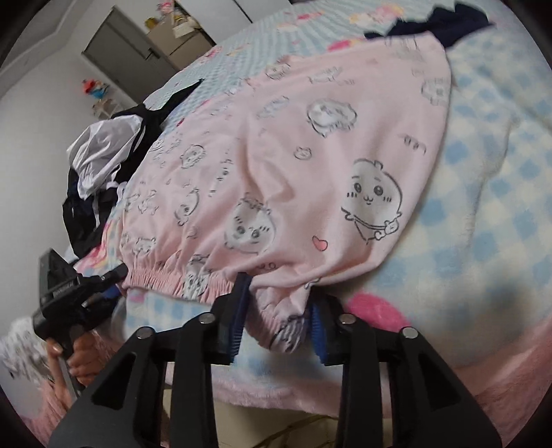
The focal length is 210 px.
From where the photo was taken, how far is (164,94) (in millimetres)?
878

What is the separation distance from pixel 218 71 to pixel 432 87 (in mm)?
683

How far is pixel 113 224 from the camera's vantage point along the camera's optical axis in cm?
31.5

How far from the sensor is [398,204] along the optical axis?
9.4 centimetres

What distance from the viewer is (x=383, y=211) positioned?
98 millimetres

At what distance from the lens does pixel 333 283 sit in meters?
0.10

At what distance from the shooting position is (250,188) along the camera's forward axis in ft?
0.49

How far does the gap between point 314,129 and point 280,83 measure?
137mm

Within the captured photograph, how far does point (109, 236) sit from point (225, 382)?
0.33 meters

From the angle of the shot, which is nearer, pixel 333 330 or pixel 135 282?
pixel 333 330

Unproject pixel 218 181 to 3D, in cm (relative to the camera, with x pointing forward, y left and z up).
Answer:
(17.9, 4.9, 3.9)

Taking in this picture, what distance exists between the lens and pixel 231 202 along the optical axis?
15.4 cm

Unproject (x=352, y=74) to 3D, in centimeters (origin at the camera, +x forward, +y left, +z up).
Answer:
(15.7, -7.6, 14.6)

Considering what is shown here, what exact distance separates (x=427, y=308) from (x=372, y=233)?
47 millimetres

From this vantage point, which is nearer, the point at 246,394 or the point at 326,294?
the point at 326,294

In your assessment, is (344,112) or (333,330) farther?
(344,112)

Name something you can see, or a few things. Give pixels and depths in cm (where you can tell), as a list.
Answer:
- pants (293, 165): 13.7 cm
- blue checked blanket (490, 193)

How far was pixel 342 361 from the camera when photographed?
0.207ft
